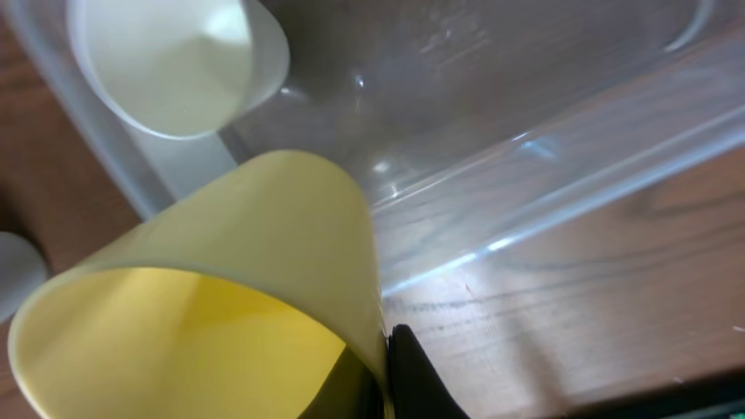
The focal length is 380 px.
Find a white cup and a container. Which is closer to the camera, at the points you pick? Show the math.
White cup: at (184, 58), depth ≈ 15.3 cm
Container: at (501, 111), depth ≈ 23.2 cm
Depths: 15.3 < 23.2
Closer: white cup
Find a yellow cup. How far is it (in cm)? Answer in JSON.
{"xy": [213, 321], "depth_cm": 12.6}
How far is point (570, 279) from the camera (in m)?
0.27
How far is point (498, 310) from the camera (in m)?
0.28
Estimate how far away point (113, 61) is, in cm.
15.6
